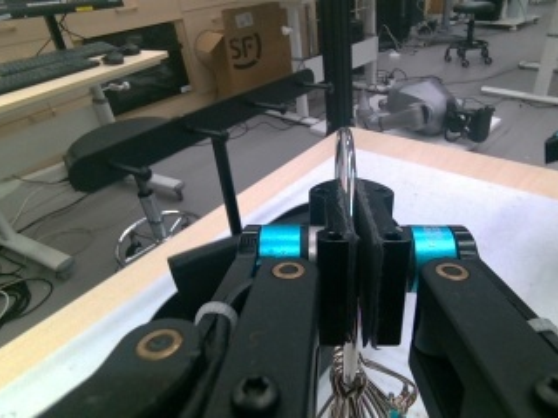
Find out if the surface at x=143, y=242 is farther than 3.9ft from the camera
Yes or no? Yes
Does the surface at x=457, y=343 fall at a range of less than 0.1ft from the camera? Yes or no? No
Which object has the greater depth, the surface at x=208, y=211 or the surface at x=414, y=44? The surface at x=414, y=44
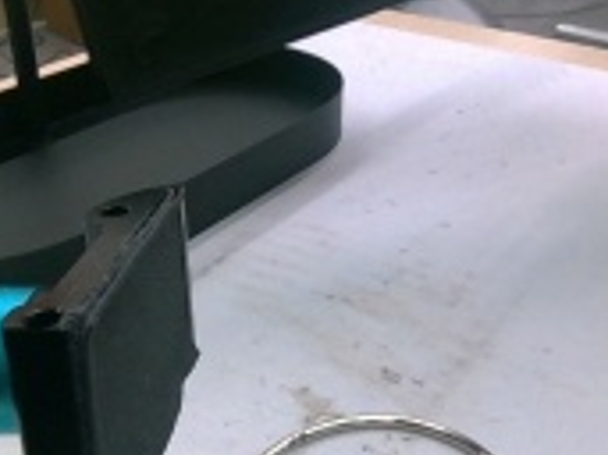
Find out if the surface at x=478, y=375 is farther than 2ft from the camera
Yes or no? No
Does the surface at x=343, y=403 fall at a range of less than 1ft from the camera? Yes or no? Yes
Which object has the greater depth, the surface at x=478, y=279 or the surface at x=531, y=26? The surface at x=531, y=26
